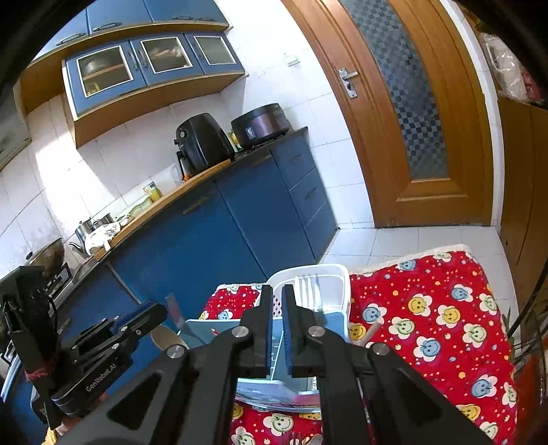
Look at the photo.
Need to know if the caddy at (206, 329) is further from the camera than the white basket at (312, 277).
no
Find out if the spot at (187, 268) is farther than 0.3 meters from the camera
yes
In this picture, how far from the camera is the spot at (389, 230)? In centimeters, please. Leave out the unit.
127.9
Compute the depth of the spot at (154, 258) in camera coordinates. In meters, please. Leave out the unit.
0.571
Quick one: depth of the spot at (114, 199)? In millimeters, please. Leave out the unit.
834
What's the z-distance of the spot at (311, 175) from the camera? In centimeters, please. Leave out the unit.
127.3
